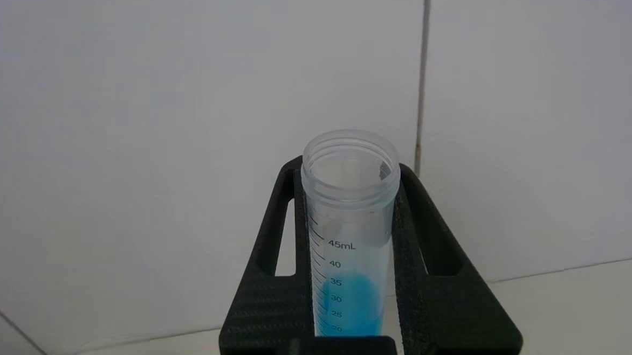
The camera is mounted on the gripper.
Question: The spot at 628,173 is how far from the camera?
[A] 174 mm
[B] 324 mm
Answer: B

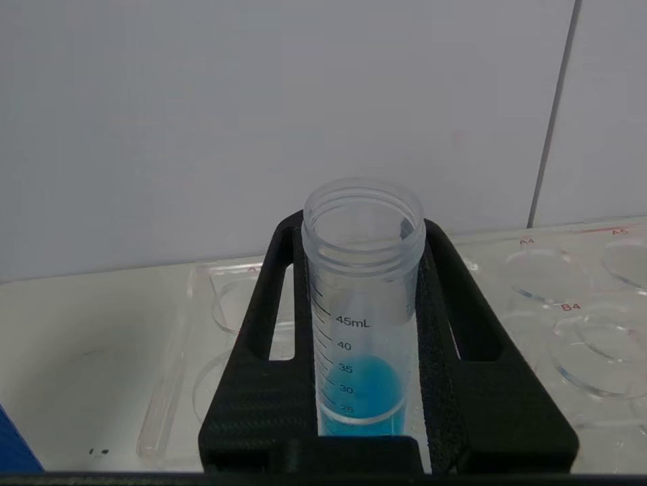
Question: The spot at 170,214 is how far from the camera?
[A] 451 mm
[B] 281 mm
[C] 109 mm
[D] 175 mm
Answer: B

